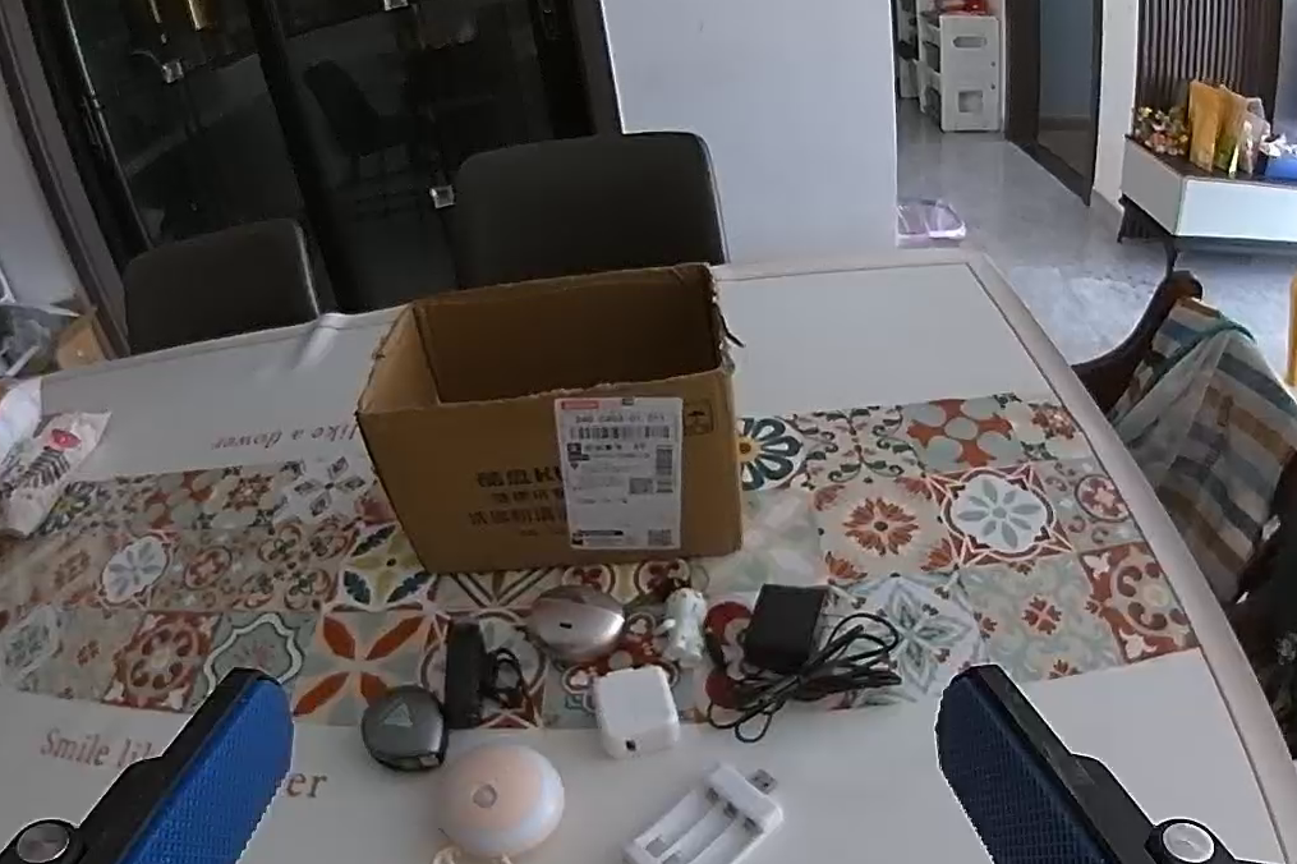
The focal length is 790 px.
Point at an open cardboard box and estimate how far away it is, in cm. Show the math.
Pixel: (559, 416)
Endpoints: (363, 439), (734, 407)
Span in pixels = sqrt((734 - 363)**2 + (439 - 407)**2) = 372 px
Actual span ~ 23.3 cm
Depth = focal length * actual span / span in pixels = 790 * 23.3 / 372 = 49.5 cm
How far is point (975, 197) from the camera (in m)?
2.791
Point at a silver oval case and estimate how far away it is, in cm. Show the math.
Pixel: (578, 623)
Endpoints: (546, 651), (603, 594)
Span in pixels = sqrt((603 - 546)**2 + (651 - 594)**2) = 81 px
Actual span ~ 5.1 cm
Depth = focal length * actual span / span in pixels = 790 * 5.1 / 81 = 49.7 cm
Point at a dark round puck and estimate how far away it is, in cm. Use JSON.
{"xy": [405, 729], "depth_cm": 43.8}
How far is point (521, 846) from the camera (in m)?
0.378
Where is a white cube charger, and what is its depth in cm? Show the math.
Pixel: (635, 712)
Endpoints: (595, 719), (675, 703)
Span in pixels = sqrt((675 - 595)**2 + (719 - 703)**2) = 82 px
Actual span ~ 4.6 cm
Depth = focal length * actual span / span in pixels = 790 * 4.6 / 82 = 44.3 cm
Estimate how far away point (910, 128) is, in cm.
351.6
